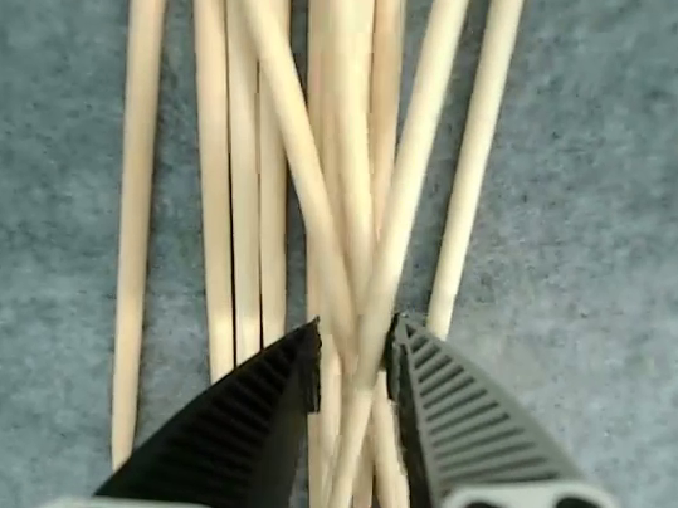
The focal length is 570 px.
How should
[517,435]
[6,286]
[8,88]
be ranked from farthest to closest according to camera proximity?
[6,286] > [8,88] > [517,435]

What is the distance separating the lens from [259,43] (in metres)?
0.10

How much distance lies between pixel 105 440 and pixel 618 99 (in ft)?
0.49

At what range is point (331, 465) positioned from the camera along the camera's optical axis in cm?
14.5

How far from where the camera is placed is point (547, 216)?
12.3 cm

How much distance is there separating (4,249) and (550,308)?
0.411ft

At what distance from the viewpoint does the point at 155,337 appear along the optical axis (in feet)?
0.46

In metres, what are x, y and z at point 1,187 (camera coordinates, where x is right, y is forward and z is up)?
(-0.071, 0.121, 0.014)

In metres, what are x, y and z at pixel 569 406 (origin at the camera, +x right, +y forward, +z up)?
(0.060, 0.148, -0.040)

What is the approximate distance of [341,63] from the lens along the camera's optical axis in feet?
0.34

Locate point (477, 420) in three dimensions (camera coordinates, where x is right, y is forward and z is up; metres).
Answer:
(0.023, 0.092, -0.027)

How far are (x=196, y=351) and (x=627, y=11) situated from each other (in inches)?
4.63

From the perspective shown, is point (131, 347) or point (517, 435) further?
point (131, 347)

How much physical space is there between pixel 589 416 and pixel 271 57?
121 mm

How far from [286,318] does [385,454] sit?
0.04 metres

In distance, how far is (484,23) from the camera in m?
0.11

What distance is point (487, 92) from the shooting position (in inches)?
4.29

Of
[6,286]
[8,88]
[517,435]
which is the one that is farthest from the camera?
[6,286]

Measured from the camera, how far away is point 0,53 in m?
0.11

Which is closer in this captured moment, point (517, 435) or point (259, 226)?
point (517, 435)

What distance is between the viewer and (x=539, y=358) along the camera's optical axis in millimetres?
141

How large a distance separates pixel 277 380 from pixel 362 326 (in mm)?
22
